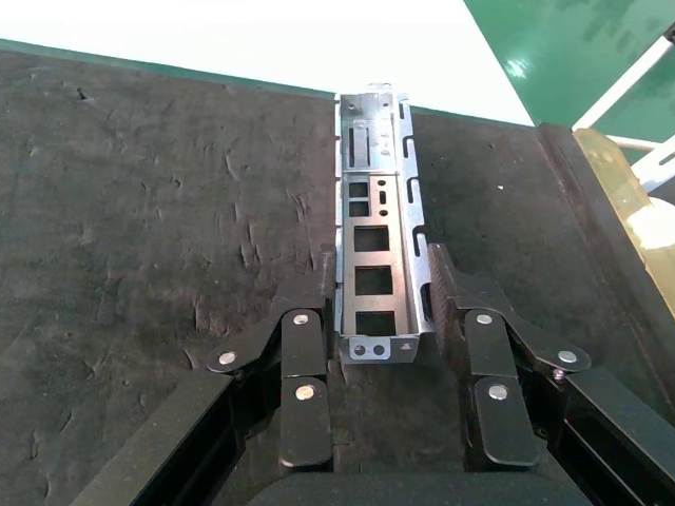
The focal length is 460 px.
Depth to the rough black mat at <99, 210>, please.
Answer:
approximately 17.0 cm
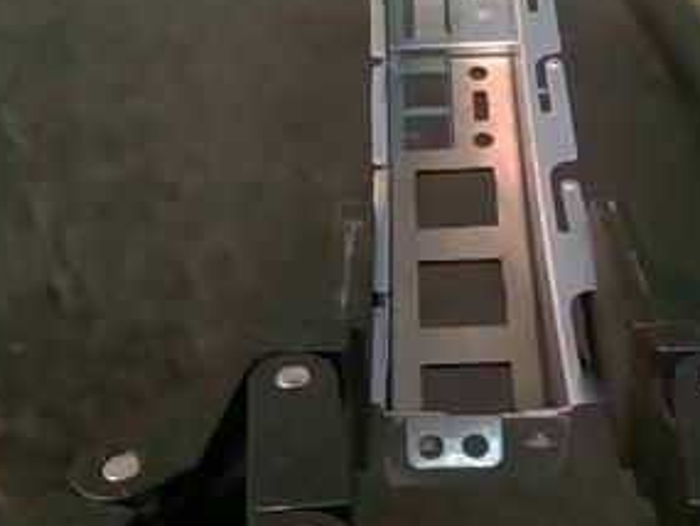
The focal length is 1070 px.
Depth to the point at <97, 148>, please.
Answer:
approximately 25.3 cm
